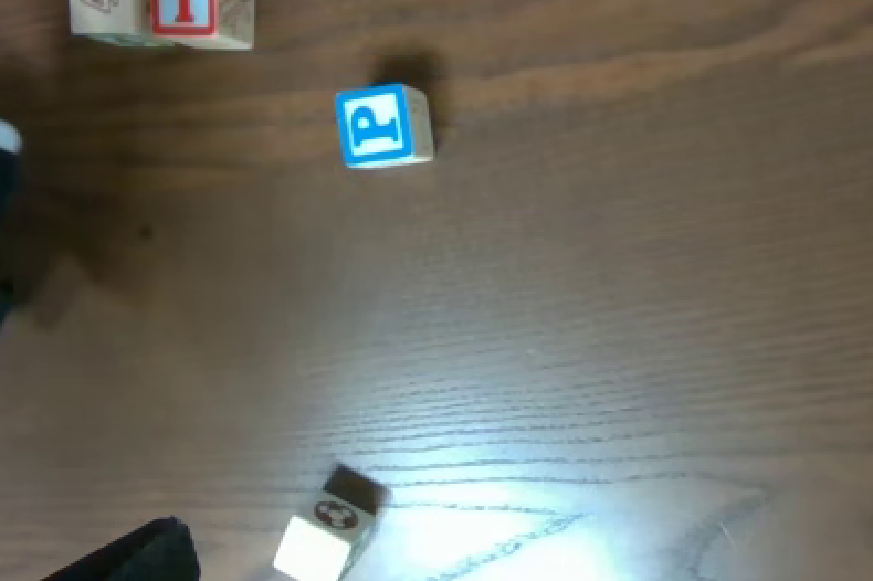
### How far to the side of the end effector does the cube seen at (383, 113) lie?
2.5 in to the left

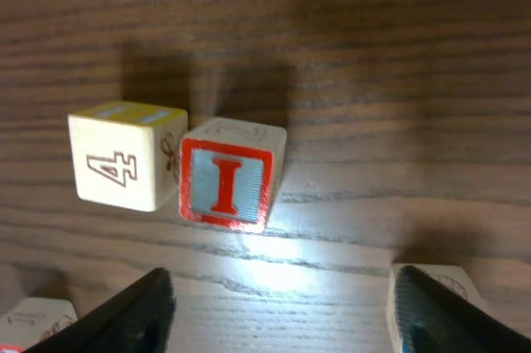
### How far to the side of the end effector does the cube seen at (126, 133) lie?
1.9 in to the left

